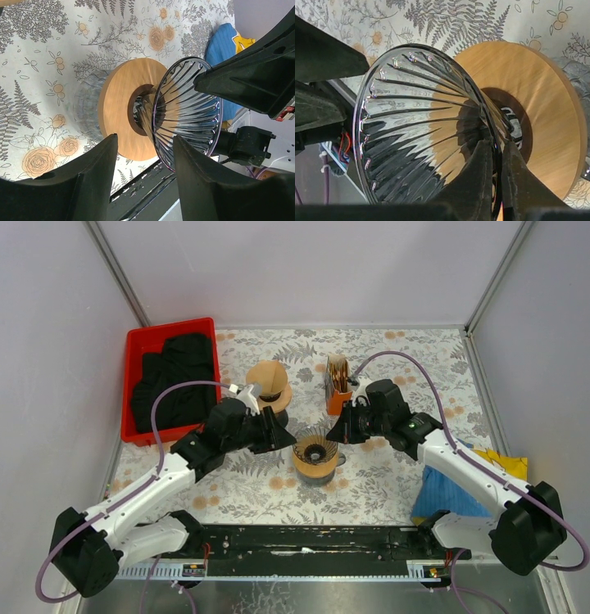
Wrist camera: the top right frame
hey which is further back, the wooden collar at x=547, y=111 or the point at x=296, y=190 The point at x=296, y=190
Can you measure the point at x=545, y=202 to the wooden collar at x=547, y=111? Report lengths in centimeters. About 11.0 centimeters
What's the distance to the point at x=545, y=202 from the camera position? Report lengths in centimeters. About 7.7 centimeters
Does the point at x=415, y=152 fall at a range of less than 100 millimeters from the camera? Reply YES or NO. NO
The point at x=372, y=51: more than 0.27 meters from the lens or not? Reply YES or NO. YES
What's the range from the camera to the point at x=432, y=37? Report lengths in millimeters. About 391 millimeters
